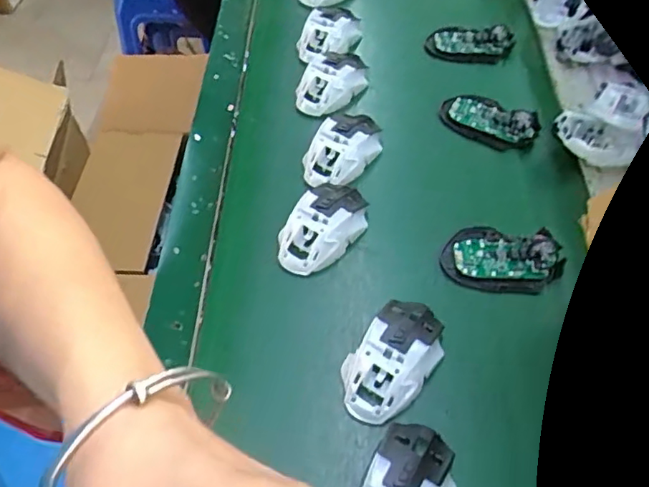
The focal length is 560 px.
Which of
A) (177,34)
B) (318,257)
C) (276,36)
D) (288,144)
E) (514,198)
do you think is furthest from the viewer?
(177,34)

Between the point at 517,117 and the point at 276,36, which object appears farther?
the point at 276,36

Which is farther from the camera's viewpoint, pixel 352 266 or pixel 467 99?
pixel 467 99

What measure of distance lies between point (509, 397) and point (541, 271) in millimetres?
126

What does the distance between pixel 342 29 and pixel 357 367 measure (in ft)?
1.514

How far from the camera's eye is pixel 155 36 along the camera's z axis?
5.741 ft

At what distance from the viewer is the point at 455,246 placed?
56.1cm

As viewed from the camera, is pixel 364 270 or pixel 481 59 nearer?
pixel 364 270

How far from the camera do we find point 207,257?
56.5 centimetres

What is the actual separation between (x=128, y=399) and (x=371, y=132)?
0.518 m

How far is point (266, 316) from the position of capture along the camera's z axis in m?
0.593

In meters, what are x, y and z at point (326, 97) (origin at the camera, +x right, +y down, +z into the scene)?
(0.002, -0.176, 0.680)

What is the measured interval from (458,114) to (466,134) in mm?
29

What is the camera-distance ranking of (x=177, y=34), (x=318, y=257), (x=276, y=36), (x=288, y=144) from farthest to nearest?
(x=177, y=34) → (x=276, y=36) → (x=288, y=144) → (x=318, y=257)

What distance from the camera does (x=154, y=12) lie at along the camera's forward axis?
1.354 meters

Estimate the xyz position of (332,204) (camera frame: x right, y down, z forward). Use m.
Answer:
(0.008, -0.039, 0.563)

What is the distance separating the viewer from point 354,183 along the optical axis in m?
0.625

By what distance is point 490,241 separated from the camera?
0.563 m

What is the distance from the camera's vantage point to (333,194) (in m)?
0.577

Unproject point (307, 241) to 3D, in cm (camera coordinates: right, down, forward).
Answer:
(-1.7, -0.2, 55.8)

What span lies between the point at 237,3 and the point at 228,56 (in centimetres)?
12.4

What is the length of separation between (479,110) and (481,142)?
0.140 feet
